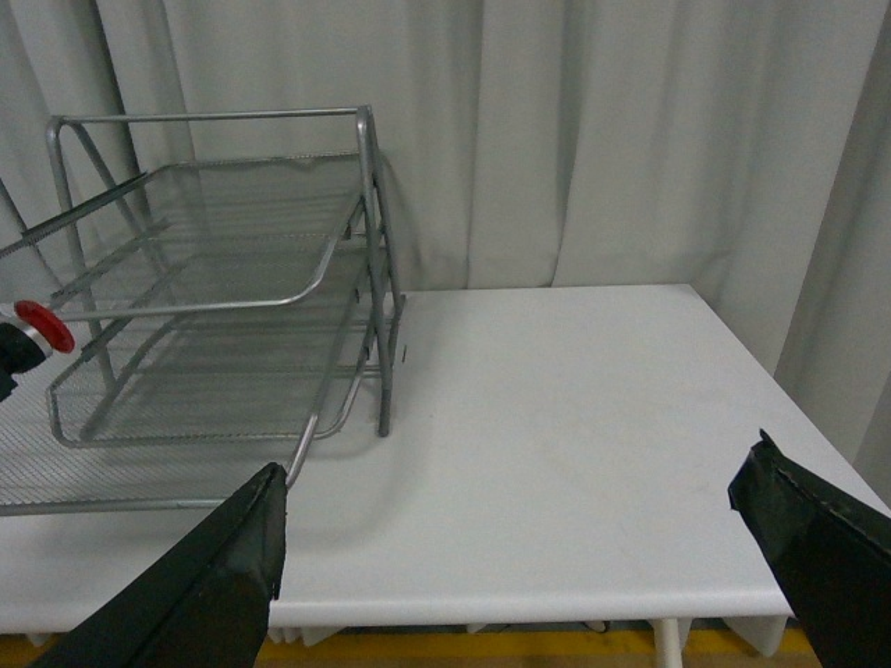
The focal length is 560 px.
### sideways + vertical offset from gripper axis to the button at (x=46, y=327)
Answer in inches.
Shift 9.8 inches to the left and 3.5 inches down.

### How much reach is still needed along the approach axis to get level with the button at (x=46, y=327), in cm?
The button at (x=46, y=327) is 21.4 centimeters ahead.

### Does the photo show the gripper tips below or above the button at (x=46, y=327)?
The gripper tips appear below the button at (x=46, y=327) in the photo.

